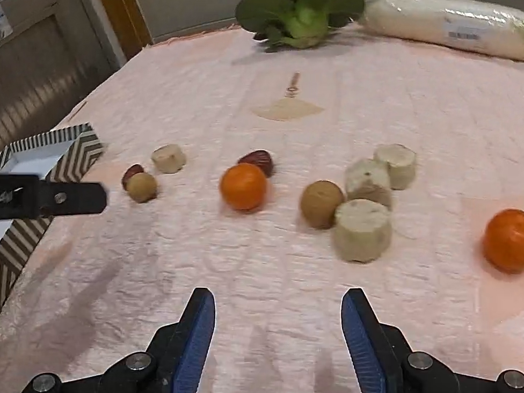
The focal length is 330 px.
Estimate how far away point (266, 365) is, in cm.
15.2
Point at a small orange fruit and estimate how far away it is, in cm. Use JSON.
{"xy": [512, 238], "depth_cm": 13.8}
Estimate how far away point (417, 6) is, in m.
0.33
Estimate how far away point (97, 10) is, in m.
0.63
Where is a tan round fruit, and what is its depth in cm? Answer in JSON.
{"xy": [322, 197], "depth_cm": 19.3}
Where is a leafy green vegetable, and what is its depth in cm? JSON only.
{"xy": [319, 3], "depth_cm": 36.7}
